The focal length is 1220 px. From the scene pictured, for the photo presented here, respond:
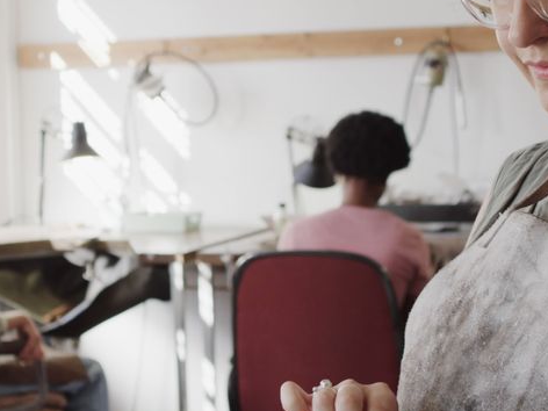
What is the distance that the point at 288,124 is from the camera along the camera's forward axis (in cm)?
475

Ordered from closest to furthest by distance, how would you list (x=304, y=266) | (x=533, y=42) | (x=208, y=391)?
(x=533, y=42) → (x=304, y=266) → (x=208, y=391)

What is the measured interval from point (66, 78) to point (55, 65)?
0.24 feet

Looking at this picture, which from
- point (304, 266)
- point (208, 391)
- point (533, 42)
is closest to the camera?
point (533, 42)

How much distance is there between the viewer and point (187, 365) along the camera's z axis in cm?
489

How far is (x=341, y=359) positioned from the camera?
299cm

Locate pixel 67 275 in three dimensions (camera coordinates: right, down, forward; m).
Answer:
(-0.74, 0.25, 4.41)

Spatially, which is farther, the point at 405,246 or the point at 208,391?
the point at 208,391

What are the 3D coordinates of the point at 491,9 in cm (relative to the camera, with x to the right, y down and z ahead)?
(20, -18, 111)

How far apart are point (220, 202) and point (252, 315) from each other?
182 centimetres

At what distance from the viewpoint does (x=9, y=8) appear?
5.10 m

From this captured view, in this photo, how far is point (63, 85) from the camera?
16.7 ft

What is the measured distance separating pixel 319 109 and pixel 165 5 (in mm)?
776

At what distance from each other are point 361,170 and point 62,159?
1715 mm

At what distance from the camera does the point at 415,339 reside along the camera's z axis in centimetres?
116

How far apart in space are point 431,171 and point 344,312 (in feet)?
5.67

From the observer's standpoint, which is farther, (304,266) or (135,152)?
(135,152)

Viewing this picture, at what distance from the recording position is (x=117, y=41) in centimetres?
498

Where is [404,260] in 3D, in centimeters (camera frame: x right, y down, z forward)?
(35, 15, 327)

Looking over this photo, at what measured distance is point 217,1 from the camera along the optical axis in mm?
4822

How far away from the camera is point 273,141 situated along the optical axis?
477 cm

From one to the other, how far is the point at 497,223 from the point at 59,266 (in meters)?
3.35

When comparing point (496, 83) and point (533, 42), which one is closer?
point (533, 42)
